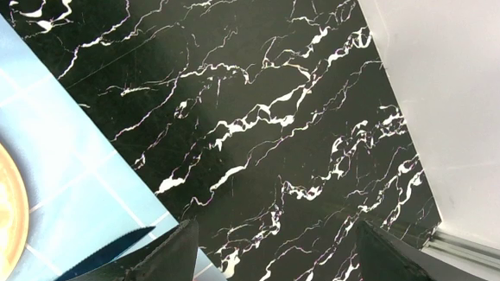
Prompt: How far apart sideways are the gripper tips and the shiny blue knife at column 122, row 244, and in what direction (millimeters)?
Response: 158 mm left

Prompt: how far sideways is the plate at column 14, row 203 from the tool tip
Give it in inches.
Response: 8.7 in left

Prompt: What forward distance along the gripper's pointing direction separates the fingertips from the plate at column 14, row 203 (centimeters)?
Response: 8.8 cm

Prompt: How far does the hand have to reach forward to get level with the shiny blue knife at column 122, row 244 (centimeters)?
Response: 9.2 cm

